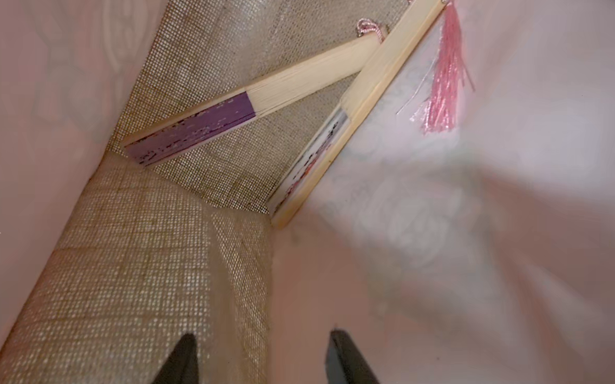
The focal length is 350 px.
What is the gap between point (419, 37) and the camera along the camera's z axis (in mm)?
234

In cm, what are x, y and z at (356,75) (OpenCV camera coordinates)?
(3.4, -8.0, 25.5)

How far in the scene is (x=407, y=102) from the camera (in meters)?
0.23

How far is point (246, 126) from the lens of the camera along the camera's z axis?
255 millimetres

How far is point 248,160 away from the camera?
0.27 m

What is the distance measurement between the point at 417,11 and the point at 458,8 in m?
0.03

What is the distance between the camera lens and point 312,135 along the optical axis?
27.5 cm

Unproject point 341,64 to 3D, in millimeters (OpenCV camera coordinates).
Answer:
(22, -84, 245)

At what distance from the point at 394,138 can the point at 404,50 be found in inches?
2.15

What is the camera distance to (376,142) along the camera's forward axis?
0.811 feet

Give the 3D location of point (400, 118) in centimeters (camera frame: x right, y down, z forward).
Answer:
(5.9, -4.6, 23.8)

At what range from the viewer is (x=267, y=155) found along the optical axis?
272mm

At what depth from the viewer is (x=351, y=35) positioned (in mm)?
243

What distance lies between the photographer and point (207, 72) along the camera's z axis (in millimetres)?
232
